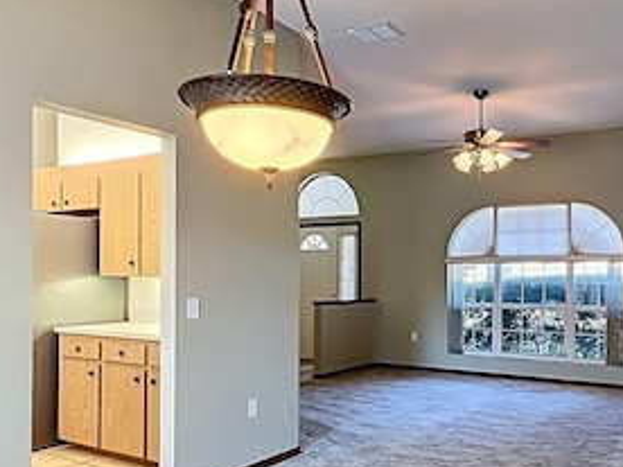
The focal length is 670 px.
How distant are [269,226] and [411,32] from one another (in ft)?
5.34

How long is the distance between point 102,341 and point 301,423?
5.88 feet

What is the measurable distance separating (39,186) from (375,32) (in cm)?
305

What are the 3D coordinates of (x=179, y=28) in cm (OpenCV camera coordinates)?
(-69, -113, 398)

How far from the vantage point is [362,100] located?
6.36 meters

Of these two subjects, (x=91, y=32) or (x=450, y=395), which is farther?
(x=450, y=395)

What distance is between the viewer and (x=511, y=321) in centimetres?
801

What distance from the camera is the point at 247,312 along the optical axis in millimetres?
4283

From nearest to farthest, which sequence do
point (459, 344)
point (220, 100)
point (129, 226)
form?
1. point (220, 100)
2. point (129, 226)
3. point (459, 344)

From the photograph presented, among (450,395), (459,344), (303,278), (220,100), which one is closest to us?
(220,100)

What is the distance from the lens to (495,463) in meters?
4.30

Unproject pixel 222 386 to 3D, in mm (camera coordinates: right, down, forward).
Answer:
(-508, 932, 4090)

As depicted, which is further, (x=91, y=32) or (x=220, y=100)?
(x=91, y=32)

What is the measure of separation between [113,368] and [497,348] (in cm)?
498

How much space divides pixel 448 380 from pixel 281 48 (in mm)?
4753

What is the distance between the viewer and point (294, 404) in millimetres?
4646

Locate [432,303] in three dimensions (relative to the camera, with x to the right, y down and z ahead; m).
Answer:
(1.63, 0.94, 8.66)

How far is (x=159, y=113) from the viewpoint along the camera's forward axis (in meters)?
3.84

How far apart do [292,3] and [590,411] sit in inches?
171

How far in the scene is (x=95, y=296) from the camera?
18.3 feet

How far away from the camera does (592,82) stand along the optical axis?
5.46 m

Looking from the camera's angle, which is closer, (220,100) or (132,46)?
(220,100)

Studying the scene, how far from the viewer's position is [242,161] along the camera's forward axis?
225cm
